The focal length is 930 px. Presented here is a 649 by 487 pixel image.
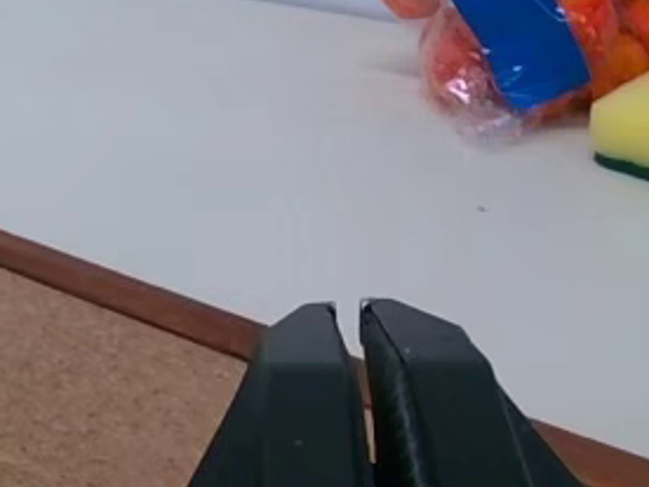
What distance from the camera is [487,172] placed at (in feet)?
1.407

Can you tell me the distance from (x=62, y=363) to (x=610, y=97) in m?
0.283

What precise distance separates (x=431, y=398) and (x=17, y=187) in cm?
35.6

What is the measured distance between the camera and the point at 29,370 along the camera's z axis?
26.6cm

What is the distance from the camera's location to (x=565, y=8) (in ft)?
1.499

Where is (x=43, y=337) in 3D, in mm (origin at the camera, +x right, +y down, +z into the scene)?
(-87, 29, 282)

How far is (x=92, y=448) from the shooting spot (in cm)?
23.8

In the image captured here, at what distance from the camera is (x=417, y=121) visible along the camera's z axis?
0.481 metres

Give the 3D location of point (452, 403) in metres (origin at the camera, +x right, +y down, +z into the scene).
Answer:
(0.010, 0.013, 0.075)

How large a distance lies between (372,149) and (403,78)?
4.27 inches

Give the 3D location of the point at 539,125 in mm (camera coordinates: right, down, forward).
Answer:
(109, -60, 481)

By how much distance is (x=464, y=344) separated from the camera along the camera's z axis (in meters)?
0.083

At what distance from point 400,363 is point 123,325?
22.2 centimetres

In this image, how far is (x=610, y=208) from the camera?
15.76 inches

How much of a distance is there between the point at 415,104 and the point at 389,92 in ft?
0.078

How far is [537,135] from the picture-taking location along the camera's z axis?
0.468 m

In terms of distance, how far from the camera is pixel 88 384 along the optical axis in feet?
0.858
